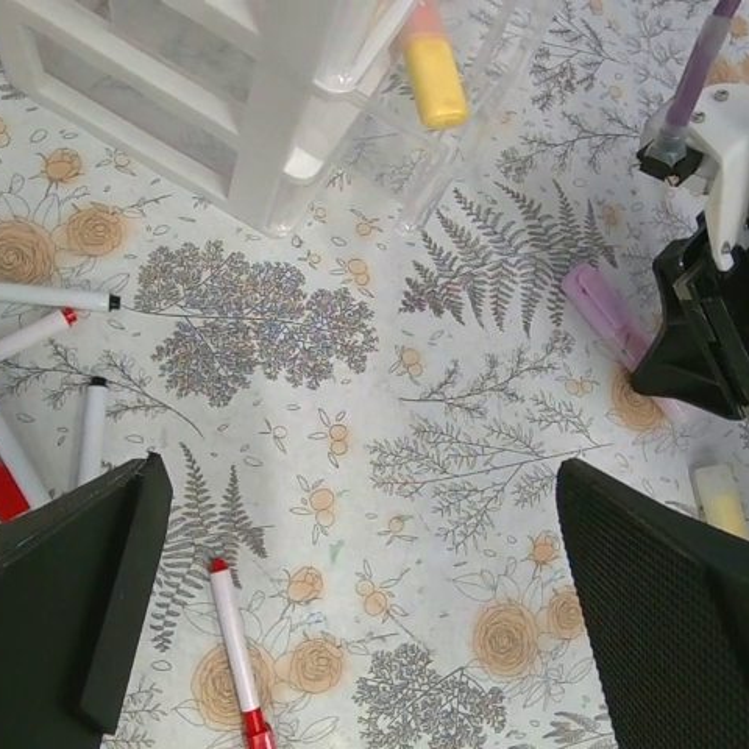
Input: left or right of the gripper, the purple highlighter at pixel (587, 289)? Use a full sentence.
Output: Horizontally, the purple highlighter at pixel (587, 289) is offset from the gripper to the right.
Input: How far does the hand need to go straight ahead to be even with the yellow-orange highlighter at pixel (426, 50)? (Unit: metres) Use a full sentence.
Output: The approach-axis offset between the TCP and the yellow-orange highlighter at pixel (426, 50) is 0.238 m.
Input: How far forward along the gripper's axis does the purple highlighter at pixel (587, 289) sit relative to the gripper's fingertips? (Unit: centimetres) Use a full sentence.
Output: The approach depth from the fingertips to the purple highlighter at pixel (587, 289) is about 22.5 cm.
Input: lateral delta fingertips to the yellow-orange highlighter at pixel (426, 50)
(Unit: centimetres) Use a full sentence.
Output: Measured left/right from the fingertips, the yellow-orange highlighter at pixel (426, 50) sits 2.9 cm to the right.
